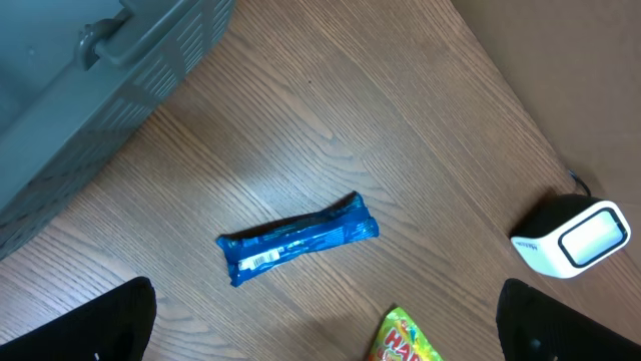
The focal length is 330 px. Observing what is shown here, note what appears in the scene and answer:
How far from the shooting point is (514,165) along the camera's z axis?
50.8 centimetres

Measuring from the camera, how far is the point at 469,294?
0.51m

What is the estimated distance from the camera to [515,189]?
513 millimetres

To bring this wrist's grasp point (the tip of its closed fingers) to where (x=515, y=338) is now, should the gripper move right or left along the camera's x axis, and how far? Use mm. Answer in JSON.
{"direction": "right", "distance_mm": 51}

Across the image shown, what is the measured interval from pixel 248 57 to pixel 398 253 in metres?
0.33

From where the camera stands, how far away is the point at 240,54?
38.2 centimetres

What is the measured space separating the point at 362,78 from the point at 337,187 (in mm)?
146

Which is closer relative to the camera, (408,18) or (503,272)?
(408,18)

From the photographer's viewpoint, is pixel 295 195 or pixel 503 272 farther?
pixel 503 272

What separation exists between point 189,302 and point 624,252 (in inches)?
29.51

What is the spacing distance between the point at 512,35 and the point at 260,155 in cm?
37.2

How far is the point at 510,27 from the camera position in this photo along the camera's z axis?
428mm

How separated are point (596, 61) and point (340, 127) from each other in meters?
0.31

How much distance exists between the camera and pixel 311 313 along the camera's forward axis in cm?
43.8

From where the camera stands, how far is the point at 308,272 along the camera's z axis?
0.43 m

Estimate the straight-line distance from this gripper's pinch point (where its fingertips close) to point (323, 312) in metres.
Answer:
0.38

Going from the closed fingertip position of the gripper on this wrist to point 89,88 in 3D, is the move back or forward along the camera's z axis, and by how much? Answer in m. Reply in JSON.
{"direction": "forward", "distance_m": 0.067}

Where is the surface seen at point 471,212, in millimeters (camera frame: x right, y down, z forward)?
(227, 47, 494)

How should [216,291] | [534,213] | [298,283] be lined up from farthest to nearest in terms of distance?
[534,213], [298,283], [216,291]

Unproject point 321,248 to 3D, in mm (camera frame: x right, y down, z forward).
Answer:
(-2, 82, 400)

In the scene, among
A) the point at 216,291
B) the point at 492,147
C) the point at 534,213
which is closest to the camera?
the point at 216,291

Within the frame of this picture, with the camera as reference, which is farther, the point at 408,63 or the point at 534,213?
the point at 534,213

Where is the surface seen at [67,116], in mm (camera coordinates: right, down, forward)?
(-127, -32, 160)

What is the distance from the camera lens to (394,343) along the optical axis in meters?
0.47

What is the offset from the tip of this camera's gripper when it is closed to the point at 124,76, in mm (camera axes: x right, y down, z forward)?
(-104, -89, 75)

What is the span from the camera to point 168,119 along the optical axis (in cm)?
36.7

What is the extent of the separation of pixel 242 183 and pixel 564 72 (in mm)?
437
